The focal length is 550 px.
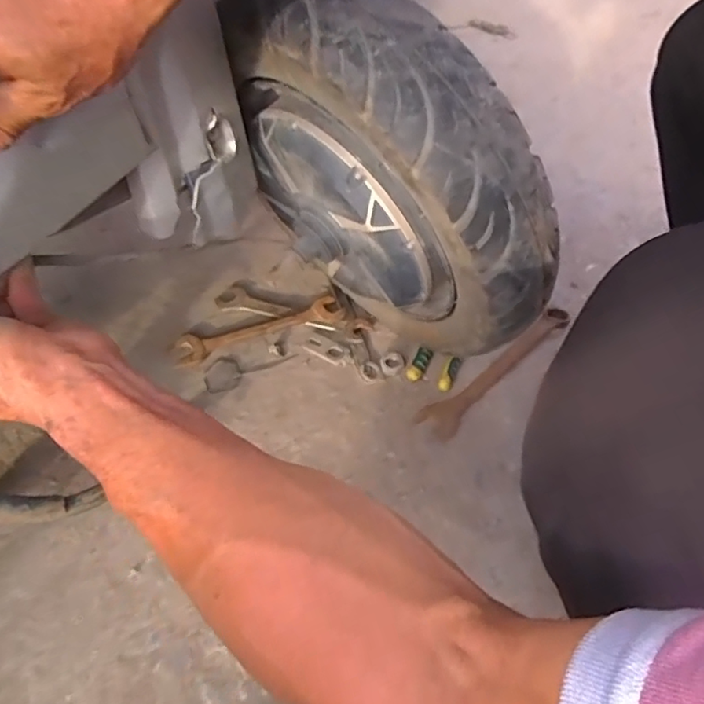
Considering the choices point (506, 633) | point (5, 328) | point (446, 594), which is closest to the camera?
point (506, 633)

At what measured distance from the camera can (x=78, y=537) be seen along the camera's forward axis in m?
0.486

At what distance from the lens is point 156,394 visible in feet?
0.973

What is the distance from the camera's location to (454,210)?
0.361m

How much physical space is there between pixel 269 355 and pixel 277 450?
121 mm

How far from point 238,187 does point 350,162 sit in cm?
11.5

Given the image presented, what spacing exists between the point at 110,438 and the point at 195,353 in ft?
1.178

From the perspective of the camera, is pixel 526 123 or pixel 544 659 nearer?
pixel 544 659

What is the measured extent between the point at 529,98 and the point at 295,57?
95.4 centimetres

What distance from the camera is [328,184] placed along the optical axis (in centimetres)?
43.4

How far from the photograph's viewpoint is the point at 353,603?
210mm

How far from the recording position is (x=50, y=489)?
52.8 cm

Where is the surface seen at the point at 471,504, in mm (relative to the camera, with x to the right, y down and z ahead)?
(113, 145, 526)

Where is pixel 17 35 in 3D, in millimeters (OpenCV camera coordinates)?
(-143, -135, 237)

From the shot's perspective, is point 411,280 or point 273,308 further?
point 273,308

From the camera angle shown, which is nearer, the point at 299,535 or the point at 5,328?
the point at 299,535

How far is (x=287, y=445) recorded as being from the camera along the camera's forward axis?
0.561 m

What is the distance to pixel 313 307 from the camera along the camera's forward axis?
659 millimetres

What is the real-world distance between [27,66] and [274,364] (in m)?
0.411

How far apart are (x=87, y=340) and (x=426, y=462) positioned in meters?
0.350

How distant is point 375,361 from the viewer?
62.7cm

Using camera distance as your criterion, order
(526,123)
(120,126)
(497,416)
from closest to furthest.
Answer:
(120,126), (497,416), (526,123)

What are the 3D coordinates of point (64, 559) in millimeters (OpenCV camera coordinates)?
(-247, 178, 476)
